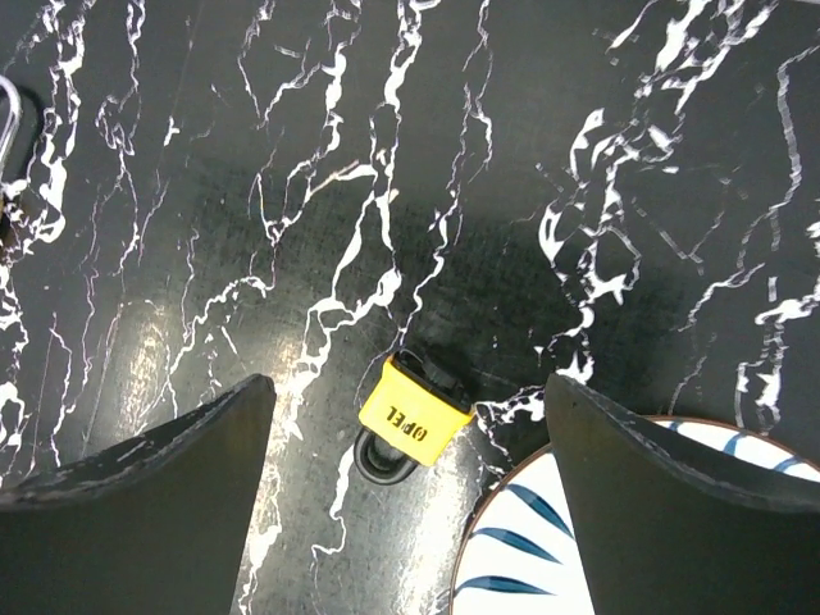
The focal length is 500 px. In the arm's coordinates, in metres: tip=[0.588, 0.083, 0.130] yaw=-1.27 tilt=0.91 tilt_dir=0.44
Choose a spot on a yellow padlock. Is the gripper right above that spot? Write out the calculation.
Yellow padlock: at (417, 406)
Spot straight below the gripper: (451, 356)
Error right in the image ≈ -0.013 m
Error up in the image ≈ -0.022 m
Image right, in the arm's axes = (cos(yaw), sin(yaw)) = (cos(-1.27), sin(-1.27)) = (0.296, -0.955)
Image up, in the arm's axes = (-sin(yaw), cos(yaw)) = (0.955, 0.296)
Move = error right * image right + error up * image up = -0.013 * (0.296, -0.955) + (-0.022) * (0.955, 0.296) = (-0.025, 0.006) m
Target = tip + move = (0.588, 0.083) + (-0.025, 0.006) = (0.563, 0.089) m
Length of the move = sqrt((-0.025)^2 + 0.006^2) = 0.026 m
Lined up (within 0.02 m)? 0.026 >= 0.02, so no
